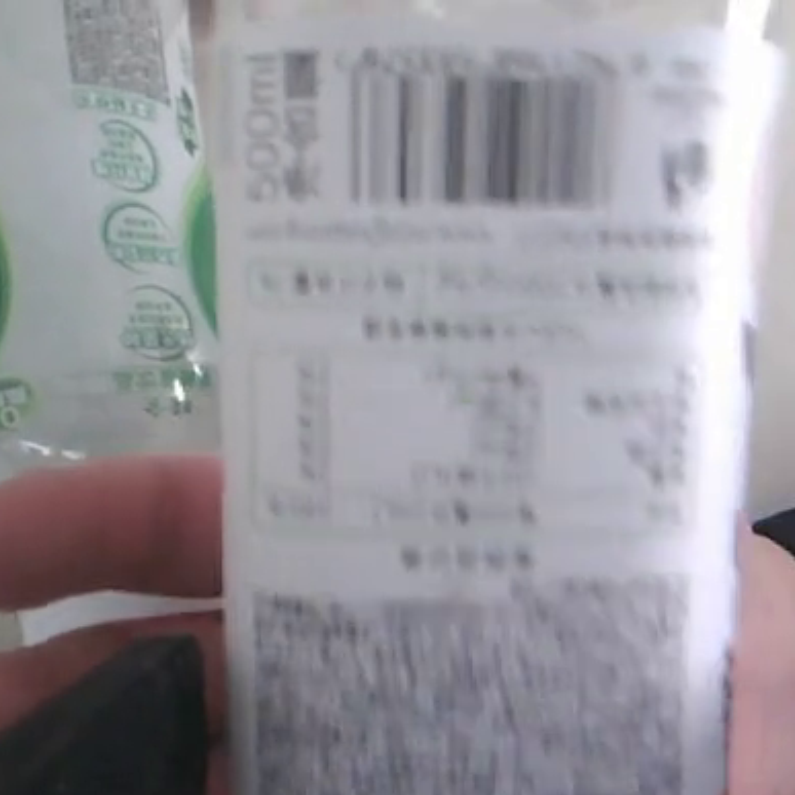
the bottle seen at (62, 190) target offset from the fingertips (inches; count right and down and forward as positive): (-4, -2, 4)
